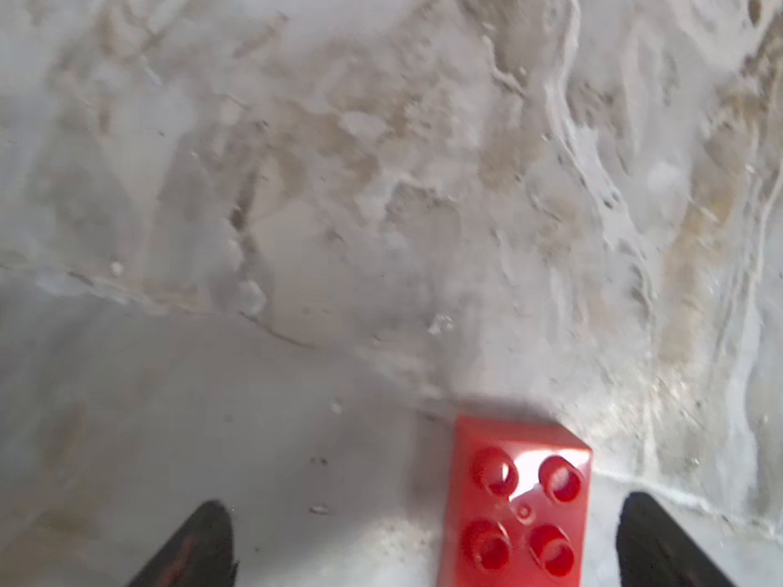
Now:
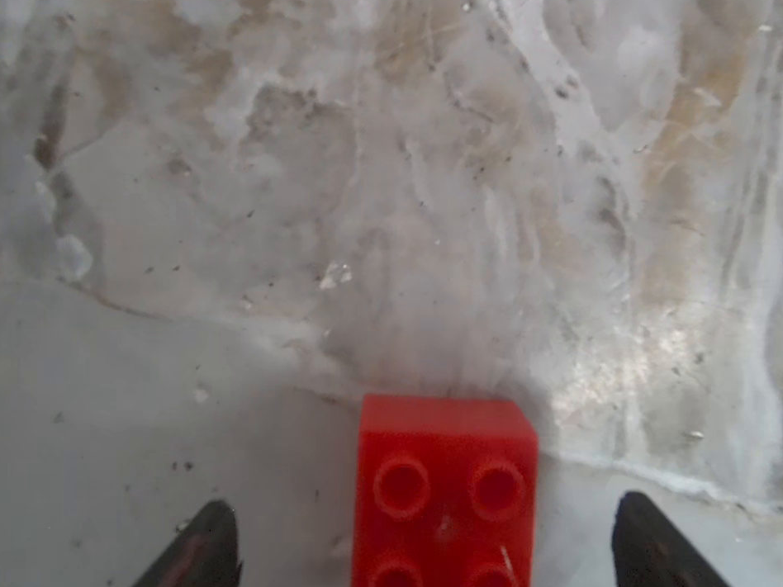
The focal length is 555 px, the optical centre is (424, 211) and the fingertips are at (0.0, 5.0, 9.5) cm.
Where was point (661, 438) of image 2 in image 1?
[669, 463]
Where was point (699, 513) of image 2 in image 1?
[695, 521]
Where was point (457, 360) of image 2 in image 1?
[525, 394]
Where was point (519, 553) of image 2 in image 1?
[577, 533]
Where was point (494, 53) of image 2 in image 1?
[562, 171]
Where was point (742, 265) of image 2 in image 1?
[730, 337]
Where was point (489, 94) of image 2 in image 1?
[557, 201]
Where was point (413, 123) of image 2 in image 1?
[502, 217]
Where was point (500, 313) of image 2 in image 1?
[557, 360]
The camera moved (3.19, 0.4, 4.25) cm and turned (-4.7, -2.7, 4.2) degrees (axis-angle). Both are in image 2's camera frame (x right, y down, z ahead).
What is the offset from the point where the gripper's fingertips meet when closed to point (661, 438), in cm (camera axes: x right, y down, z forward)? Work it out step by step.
Match in image 1: (669, 463)
Lens distortion: small
Corrected for the turn = (669, 463) rotated by (4.7, 2.7, -4.2) degrees = (709, 396)
Shift in x = 709 − 661 = 48 px
Pixels from centre = 709 − 424 = 285 px
Depth = (focal length × move right − pixels from centre × move ahead) ÷ shift = (555 × 3.19 − 285 × 4.25) ÷ 48 = (1770.45 − 1211.25) ÷ 48 = 559.2 ÷ 48 = 11.7 cm
Right of the camera ≈ 5.0 cm
Down from the camera ≈ 4.5 cm
From the fingertips = (right, down, depth) − fingertips = (5.0, 4.5, 11.7) − (0.0, 5.0, 9.5) = (5.0, -0.5, 2.2) cm
If I closed now, would that point be between the fingertips? no
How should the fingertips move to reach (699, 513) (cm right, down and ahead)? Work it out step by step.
Match in image 1: (695, 521)
Lens distortion: small, but non-square pixels can throw off triangulation
Depth ≈ 11.9 cm
Right of the camera ≈ 5.9 cm
Down from the camera ≈ 6.0 cm
From the fingertips = (right, down, depth) − fingertips = (5.9, 6.0, 11.9) − (0.0, 5.0, 9.5) = (5.9, 1.0, 2.4) cm
If I closed now, would that point be between the fingertips? no
